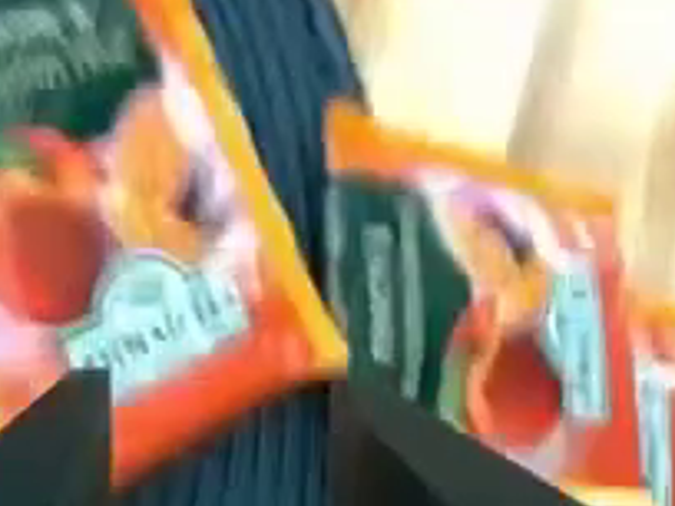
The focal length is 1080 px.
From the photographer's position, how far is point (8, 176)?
145 mm

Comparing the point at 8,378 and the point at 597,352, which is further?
the point at 597,352

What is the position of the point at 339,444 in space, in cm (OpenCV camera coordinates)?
(0.0, 1.8, 10.2)

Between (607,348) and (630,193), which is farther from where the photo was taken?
(630,193)

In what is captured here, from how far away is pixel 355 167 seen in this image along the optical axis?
19.1 cm

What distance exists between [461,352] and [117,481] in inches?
2.83

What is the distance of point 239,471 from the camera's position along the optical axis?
163mm

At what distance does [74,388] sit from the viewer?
9.7 centimetres

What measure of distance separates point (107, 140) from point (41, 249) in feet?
0.071

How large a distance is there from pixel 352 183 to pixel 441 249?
0.070ft

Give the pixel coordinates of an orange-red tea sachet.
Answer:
[61,216]

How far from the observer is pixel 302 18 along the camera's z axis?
0.199m

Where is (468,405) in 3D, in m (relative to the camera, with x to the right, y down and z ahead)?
(0.022, 0.026, 0.193)

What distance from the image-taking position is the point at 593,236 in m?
0.231

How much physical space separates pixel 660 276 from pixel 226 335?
0.421ft

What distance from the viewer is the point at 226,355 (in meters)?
0.162

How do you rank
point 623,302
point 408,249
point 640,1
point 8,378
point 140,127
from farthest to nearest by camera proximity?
point 640,1 > point 623,302 > point 408,249 > point 140,127 > point 8,378

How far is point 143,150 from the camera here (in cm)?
16.2
